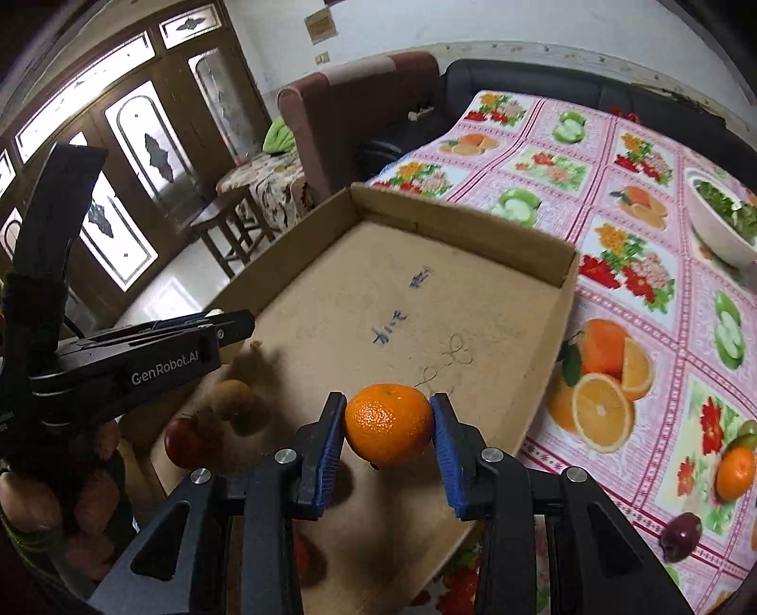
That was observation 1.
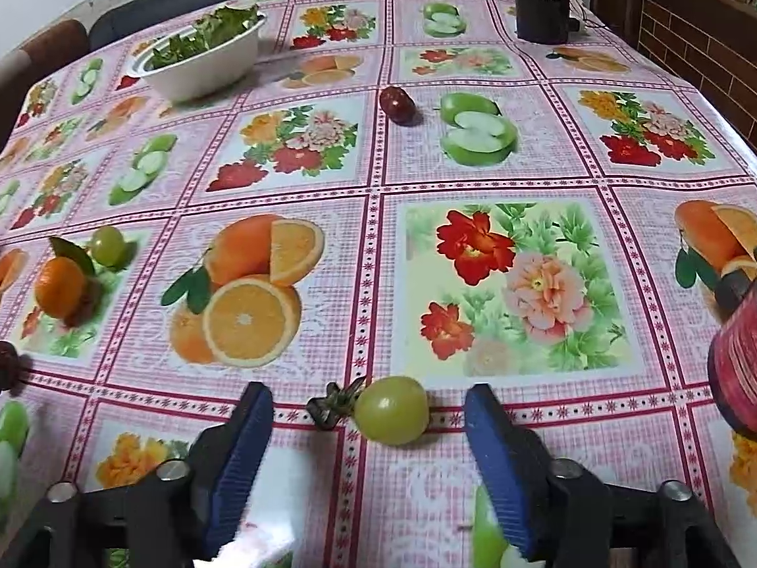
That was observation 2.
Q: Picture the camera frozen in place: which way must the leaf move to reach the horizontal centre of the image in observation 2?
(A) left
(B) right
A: B
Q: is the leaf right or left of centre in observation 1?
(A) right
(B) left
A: A
